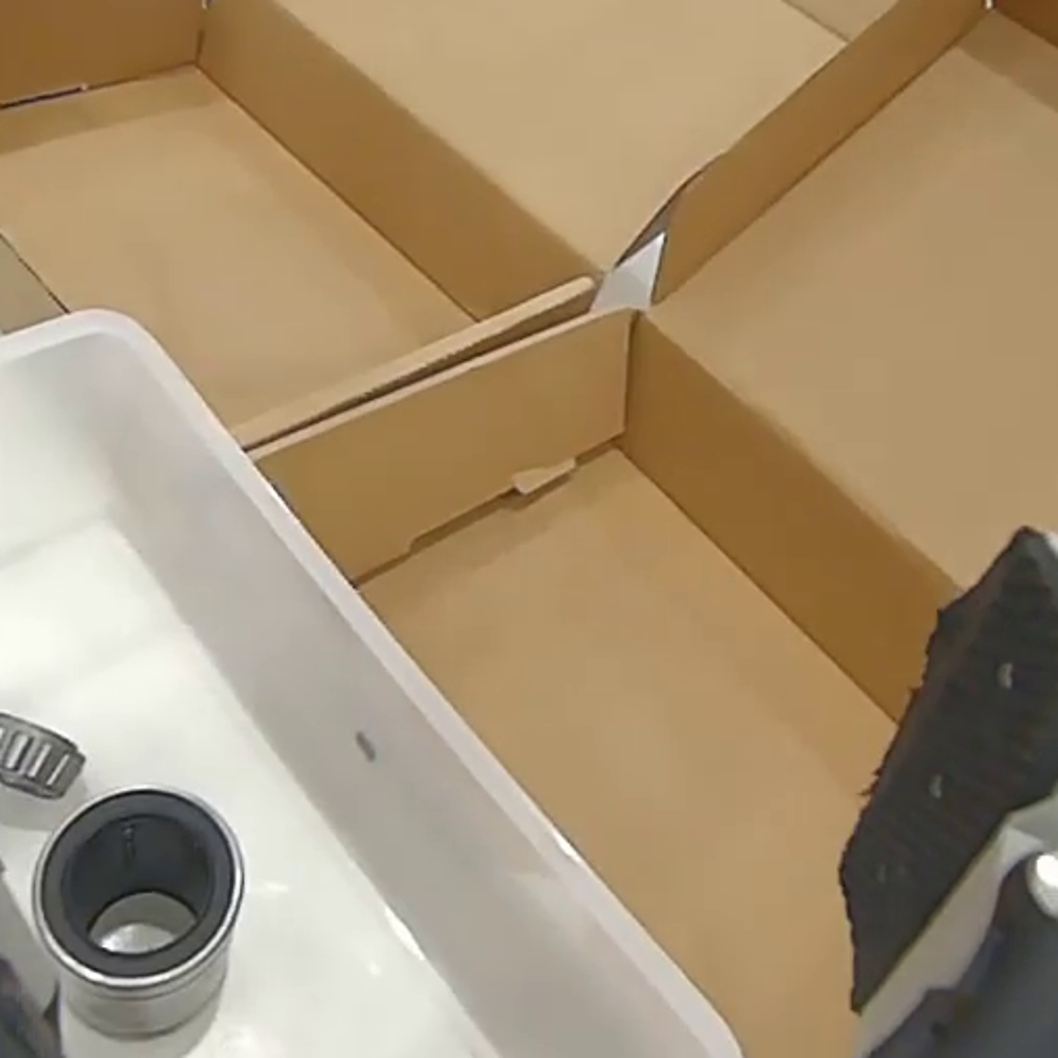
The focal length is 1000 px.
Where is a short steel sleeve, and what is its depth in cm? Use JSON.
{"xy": [142, 910], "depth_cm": 28.9}
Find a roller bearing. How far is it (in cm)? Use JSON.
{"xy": [26, 752], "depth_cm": 29.5}
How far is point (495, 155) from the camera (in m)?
0.474
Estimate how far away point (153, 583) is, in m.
0.374
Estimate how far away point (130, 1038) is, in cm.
28.1
